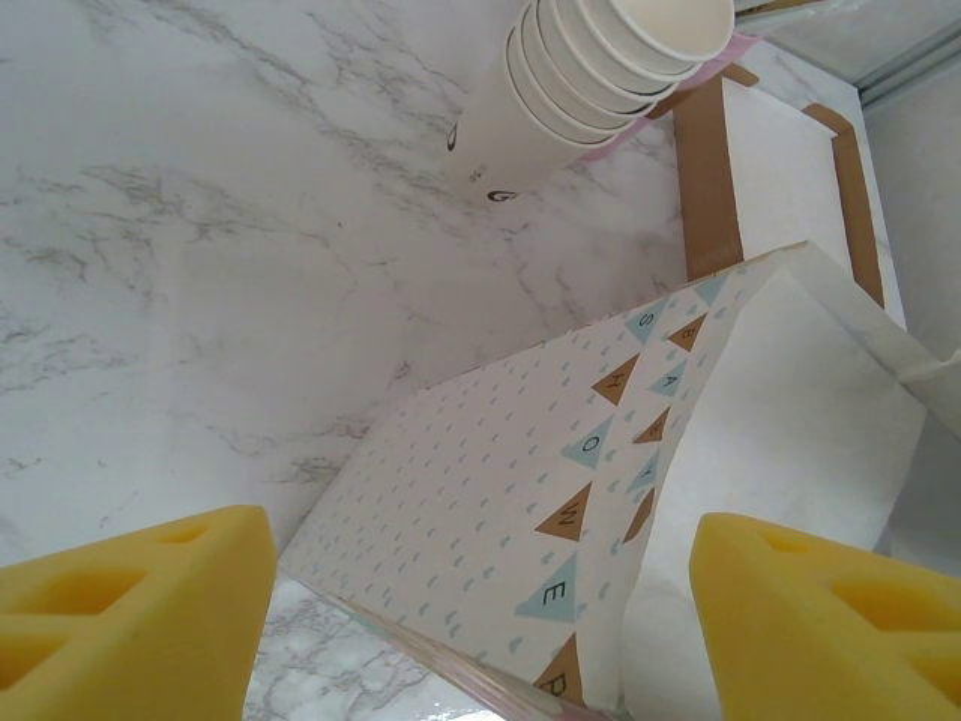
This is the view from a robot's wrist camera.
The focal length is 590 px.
<question>Work out how much the end effector should move sideways and vertically to point at the cup at x=662, y=36. In cm, please. Use a full sentence.</question>
<answer>The end effector points straight at the cup at x=662, y=36 after shifting 7.8 centimeters to the right and 7.2 centimeters up.</answer>
<question>Could you estimate how far the gift bag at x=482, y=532 is from the fingertips of the gripper, in cm? Use a full sentence.</question>
<answer>The separation between the fingertips and the gift bag measures 6.4 centimeters.</answer>
<question>Compute the distance along the gripper's forward axis from the finger tips to the cup at x=662, y=36. In cm, please. Use a full sentence.</question>
<answer>The forward offset of the cup at x=662, y=36 from the gripper's fingertips along the approach axis is 23.1 centimeters.</answer>
